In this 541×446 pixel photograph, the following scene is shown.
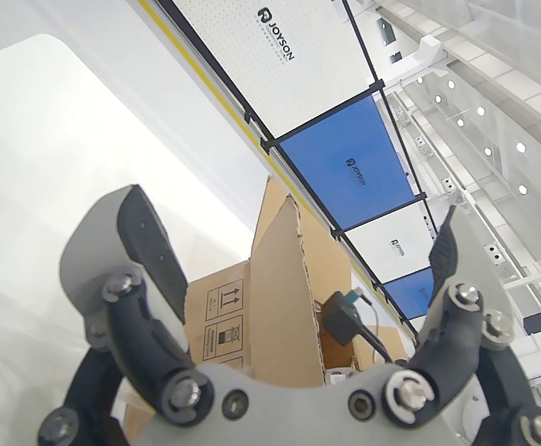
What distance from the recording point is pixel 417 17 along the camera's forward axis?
645.7 cm

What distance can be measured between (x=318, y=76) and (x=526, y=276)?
682.3 cm

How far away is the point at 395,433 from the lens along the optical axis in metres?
0.058

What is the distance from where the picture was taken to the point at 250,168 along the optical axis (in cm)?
232.2

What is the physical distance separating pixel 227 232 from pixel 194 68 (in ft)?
6.354

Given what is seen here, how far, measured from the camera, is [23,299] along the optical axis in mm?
293

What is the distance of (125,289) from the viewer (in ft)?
0.268

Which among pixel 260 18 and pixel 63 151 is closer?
pixel 63 151

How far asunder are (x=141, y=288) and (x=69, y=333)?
0.299m

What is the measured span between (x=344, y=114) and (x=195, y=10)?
138.1cm

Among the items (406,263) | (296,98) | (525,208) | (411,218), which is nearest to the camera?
(296,98)

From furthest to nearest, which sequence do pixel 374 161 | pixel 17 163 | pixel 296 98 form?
pixel 374 161
pixel 296 98
pixel 17 163

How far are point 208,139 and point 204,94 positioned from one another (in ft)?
1.362

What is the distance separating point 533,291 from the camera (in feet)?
19.606

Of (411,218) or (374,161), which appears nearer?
(374,161)

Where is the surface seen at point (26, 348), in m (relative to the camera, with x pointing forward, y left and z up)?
(0.282, 0.215, -0.110)

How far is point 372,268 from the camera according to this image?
409.3cm

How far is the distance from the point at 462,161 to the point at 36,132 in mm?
8071

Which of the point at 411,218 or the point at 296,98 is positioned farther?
the point at 411,218

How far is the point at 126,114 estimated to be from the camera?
0.490 metres

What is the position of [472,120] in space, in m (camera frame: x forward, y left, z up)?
(6.425, -4.769, 2.395)

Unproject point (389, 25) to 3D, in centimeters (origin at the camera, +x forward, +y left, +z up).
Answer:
(635.5, -276.3, 464.7)

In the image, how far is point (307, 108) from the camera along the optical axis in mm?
2470
